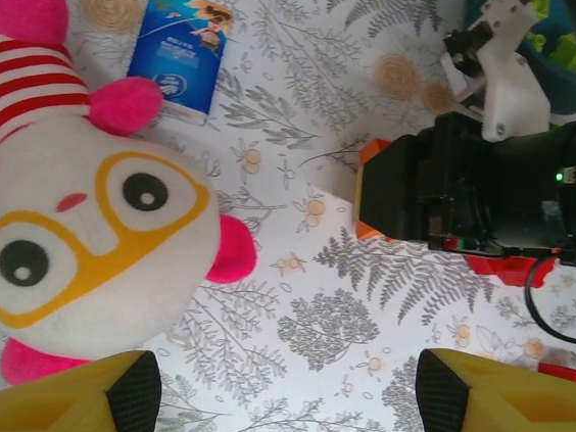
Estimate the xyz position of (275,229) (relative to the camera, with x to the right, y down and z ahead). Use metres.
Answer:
(-0.009, 0.009, 0.278)

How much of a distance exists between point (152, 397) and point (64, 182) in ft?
0.38

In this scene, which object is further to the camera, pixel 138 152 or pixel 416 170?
pixel 416 170

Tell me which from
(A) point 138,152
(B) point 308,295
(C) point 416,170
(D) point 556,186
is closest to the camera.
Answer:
(D) point 556,186

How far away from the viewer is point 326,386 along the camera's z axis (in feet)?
0.91

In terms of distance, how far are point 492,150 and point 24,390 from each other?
206 millimetres

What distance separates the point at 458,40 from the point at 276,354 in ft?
0.73

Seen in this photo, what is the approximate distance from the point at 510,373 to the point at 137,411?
0.243 feet

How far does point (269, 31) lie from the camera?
29.5cm

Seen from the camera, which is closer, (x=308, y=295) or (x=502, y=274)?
(x=308, y=295)

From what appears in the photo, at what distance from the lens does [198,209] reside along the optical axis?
0.20 metres

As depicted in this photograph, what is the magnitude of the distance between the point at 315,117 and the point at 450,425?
0.815ft

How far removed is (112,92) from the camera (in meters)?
0.21

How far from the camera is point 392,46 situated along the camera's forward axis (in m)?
0.33

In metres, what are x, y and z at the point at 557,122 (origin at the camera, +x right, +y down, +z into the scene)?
(0.248, -0.087, 0.370)

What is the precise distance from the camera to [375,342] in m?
0.29

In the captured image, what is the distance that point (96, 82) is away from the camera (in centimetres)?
25.4

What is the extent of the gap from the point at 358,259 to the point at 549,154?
0.489 feet

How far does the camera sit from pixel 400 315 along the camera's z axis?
30.0cm

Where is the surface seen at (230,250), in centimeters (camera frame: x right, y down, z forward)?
(-3.3, 2.0, 22.8)

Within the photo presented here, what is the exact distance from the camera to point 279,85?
29.2 centimetres

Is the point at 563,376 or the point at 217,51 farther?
the point at 563,376

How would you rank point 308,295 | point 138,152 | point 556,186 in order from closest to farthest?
point 556,186
point 138,152
point 308,295
